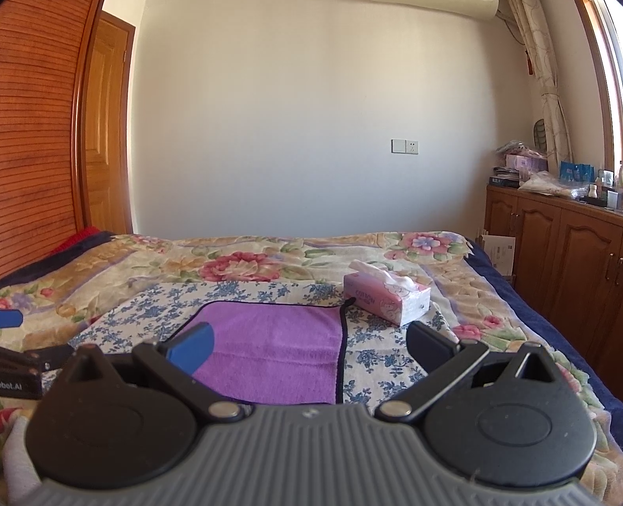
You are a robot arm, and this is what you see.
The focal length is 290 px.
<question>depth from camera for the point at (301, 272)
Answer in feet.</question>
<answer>2.8</answer>
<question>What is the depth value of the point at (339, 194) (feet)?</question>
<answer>5.9</answer>
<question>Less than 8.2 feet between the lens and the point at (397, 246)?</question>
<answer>yes</answer>
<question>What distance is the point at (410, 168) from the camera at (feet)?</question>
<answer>5.6</answer>
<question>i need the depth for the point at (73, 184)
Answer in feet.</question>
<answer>2.8</answer>
